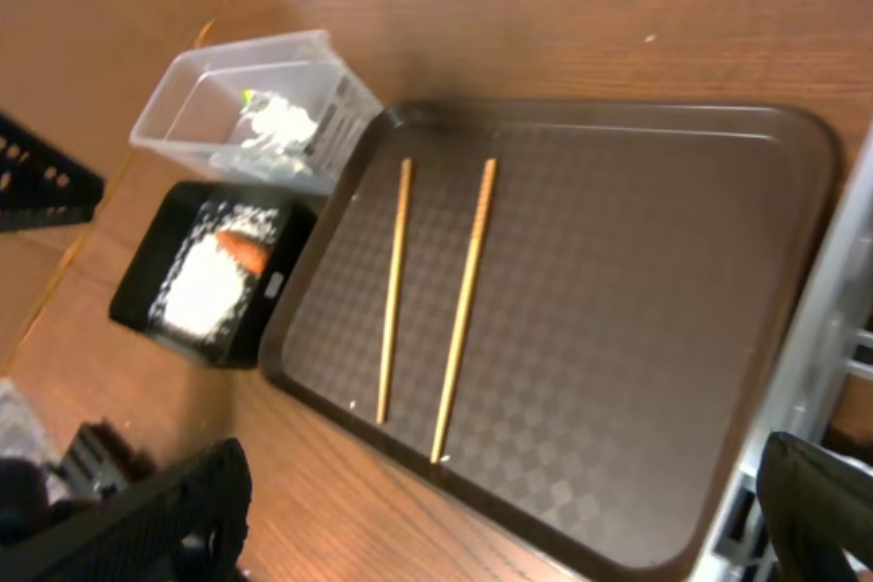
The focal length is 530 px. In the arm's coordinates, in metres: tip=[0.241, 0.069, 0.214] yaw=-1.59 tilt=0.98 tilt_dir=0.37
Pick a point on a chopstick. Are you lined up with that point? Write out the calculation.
Chopstick: pixel (490, 162)
Where the gripper would land if lowered vertically: (704, 518)
Offset right in the picture ≈ -0.123 m
Offset up in the picture ≈ 0.272 m
Picture right, in the arm's axes = (cos(yaw), sin(yaw)) = (cos(-1.59), sin(-1.59)) = (-0.019, -1.000)
Picture up, in the arm's axes = (-sin(yaw), cos(yaw)) = (1.000, -0.019)
Move = offset right × picture right + offset up × picture up = -0.123 × (-0.019, -1.000) + 0.272 × (1.000, -0.019) = (0.274, 0.118) m
New position = tip + move = (0.241, 0.069) + (0.274, 0.118) = (0.515, 0.187) m
Distance to move = √(0.274² + 0.118²) = 0.298 m
Lined up (within 0.02 m)? 0.298 ≥ 0.02, so no
